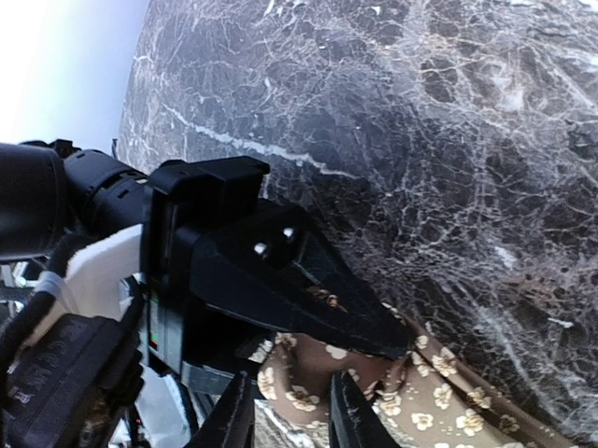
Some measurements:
Can you confirm the jaws are lined up with the fabric at (x=426, y=394) to within 2.7 cm? True or false?
Answer:
False
Tell me the distance from the camera to the fabric at (x=426, y=394). Report lengths in centimeters.
Answer:
Around 10.7 cm
